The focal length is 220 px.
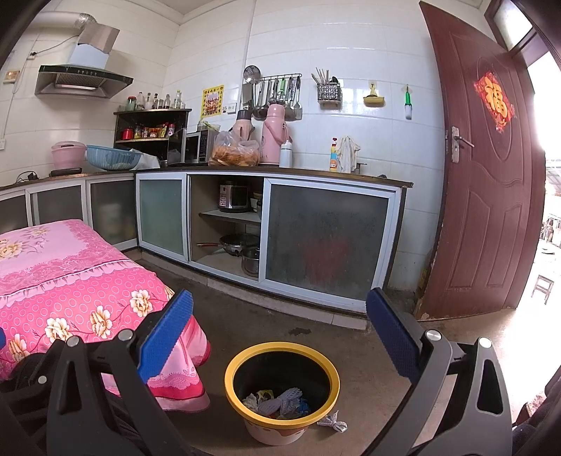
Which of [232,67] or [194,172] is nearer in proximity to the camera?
[194,172]

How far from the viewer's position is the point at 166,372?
0.325 m

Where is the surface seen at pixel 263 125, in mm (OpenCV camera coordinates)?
(-106, -646, 1251)

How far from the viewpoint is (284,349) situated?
1.737ft

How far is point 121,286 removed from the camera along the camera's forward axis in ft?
0.948

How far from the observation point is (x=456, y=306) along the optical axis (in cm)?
91.8

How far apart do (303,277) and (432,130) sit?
1.265 meters

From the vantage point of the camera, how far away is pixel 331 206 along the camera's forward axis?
90.7 centimetres

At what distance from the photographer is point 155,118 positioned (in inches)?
68.63

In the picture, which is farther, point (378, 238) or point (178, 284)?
point (178, 284)

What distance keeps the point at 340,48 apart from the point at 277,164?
1.088 meters

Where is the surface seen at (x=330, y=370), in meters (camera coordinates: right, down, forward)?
(0.125, 0.358, 0.446)

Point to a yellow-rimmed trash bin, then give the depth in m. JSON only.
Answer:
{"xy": [282, 389], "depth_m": 0.545}

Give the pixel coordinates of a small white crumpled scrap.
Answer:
(333,423)

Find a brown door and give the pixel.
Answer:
(491, 175)

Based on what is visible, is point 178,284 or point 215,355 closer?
point 215,355

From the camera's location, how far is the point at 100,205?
3.821ft

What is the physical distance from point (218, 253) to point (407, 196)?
1351 mm

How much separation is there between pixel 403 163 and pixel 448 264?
2.282 ft

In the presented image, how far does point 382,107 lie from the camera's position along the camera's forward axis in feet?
3.827
